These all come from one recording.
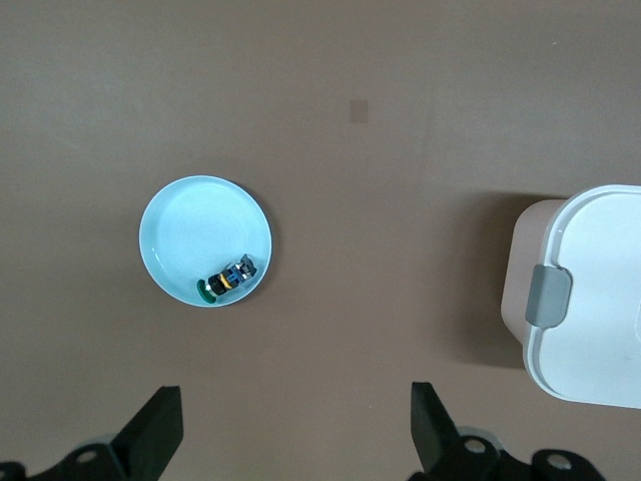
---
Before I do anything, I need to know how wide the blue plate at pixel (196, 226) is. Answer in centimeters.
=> Roughly 18.6 cm.
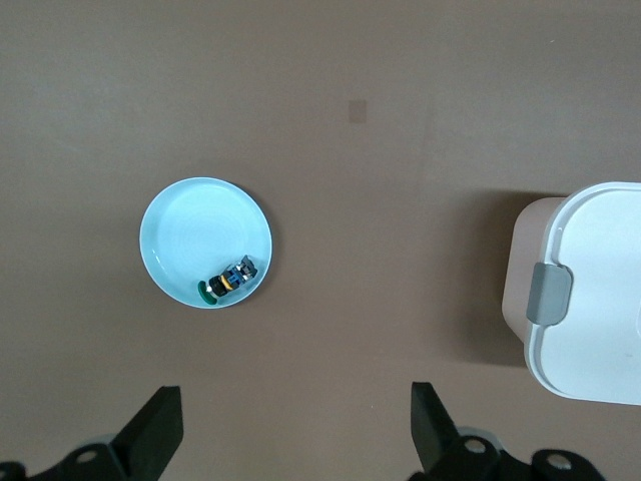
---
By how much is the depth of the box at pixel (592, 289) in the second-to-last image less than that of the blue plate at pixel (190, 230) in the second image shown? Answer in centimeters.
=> 16.3 cm.
